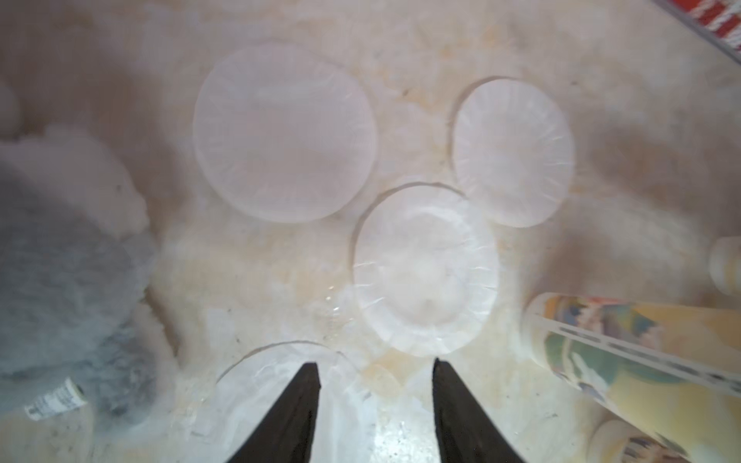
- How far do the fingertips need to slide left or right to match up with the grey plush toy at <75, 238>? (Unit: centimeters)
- 12.0 centimeters left
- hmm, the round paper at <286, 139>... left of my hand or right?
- left
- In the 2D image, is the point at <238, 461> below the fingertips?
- yes
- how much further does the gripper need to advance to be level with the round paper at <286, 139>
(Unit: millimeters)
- approx. 123 millimeters
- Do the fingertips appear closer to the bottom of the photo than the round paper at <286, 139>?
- yes
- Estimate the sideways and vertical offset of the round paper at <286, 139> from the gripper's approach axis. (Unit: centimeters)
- 6.0 centimeters left and 5.9 centimeters up
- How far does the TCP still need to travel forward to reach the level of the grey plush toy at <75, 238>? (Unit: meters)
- approx. 0.029 meters
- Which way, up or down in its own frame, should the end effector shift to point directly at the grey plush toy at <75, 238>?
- up
